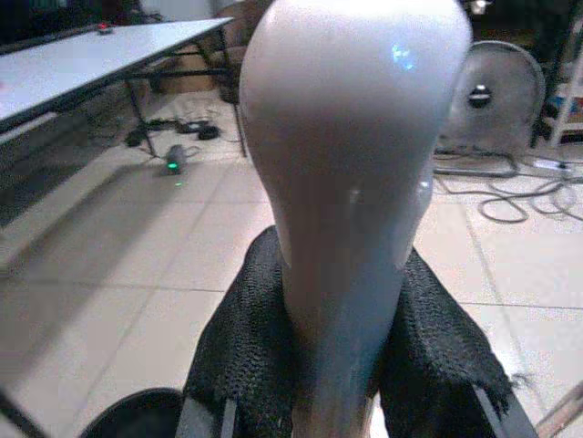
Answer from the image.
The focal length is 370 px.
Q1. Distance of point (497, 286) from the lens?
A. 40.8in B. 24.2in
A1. A.

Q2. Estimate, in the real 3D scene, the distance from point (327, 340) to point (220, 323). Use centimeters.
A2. 1.8cm

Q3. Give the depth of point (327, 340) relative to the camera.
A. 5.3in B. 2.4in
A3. B.

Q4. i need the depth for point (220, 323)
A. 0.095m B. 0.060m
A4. B.

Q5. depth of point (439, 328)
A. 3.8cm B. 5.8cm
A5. B.

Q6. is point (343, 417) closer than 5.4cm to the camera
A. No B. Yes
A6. A.

